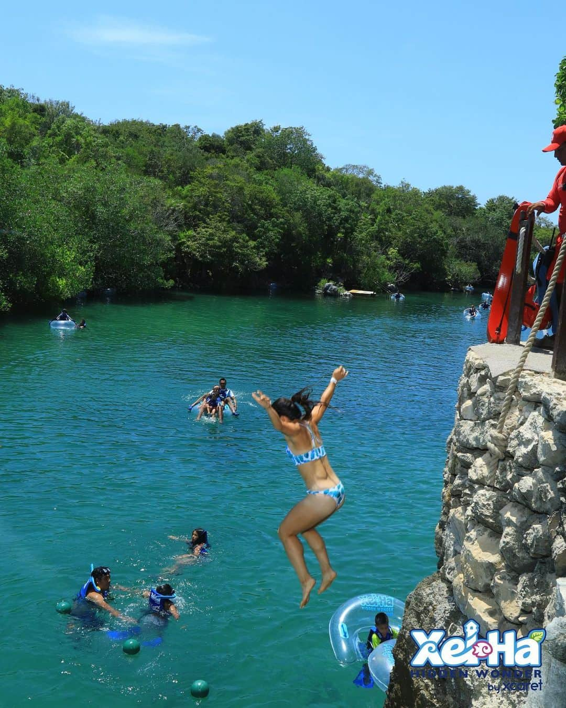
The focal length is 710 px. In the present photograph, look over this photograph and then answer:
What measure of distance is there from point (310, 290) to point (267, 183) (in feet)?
41.8

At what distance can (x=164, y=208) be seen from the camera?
193ft

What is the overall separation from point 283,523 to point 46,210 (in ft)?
135

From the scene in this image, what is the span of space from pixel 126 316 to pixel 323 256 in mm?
32638

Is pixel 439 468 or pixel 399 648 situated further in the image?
pixel 439 468

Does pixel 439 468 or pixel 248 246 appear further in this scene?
pixel 248 246

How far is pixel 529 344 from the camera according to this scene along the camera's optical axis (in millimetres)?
6301

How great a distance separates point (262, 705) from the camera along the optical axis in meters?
9.93

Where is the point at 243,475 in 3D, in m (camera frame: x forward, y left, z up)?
(18.00, 1.00, -3.09)

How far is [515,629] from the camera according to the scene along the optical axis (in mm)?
5758

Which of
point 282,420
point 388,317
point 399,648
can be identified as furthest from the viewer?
point 388,317

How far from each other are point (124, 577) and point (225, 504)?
3.79 meters

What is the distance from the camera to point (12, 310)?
41.4 m

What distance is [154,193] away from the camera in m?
58.7

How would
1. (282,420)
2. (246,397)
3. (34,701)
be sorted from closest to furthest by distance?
(282,420)
(34,701)
(246,397)

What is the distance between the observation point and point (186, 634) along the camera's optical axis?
37.3 feet

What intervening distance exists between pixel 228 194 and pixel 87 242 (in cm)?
1874

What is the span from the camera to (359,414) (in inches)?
971

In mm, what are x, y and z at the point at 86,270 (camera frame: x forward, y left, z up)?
(46250, 12816, 5444)

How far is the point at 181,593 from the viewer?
40.9 ft

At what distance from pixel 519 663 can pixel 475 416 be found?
7.98 ft

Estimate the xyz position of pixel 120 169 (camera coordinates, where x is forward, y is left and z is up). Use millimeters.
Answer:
(54562, 12502, 14153)
